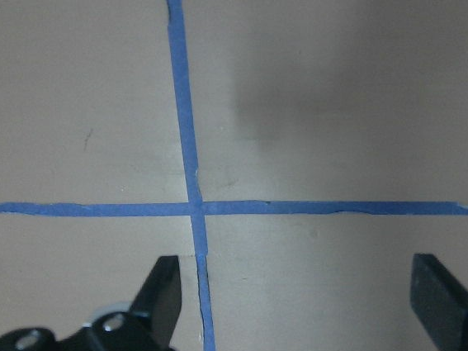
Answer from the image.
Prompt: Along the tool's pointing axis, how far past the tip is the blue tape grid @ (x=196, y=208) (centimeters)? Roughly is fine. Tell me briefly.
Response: To be level with the blue tape grid @ (x=196, y=208), the gripper must still advance 11 cm.

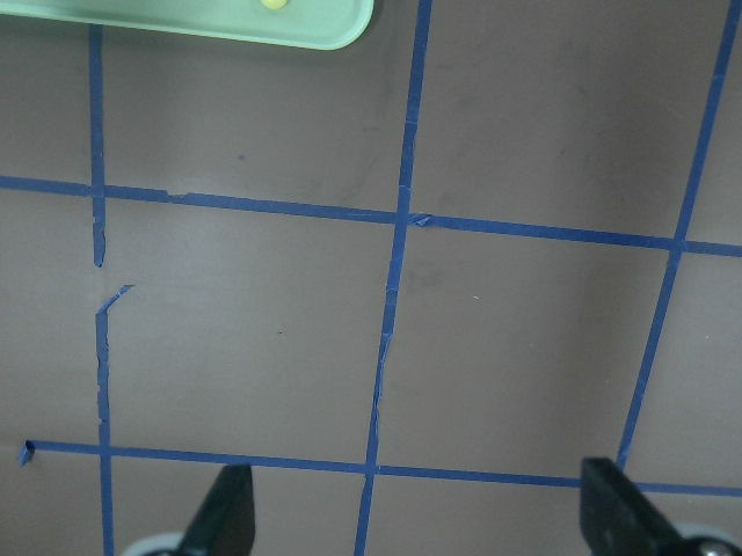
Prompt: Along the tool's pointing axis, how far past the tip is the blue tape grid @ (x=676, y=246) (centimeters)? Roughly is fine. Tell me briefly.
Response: To be level with the blue tape grid @ (x=676, y=246), the gripper must still advance 31 cm.

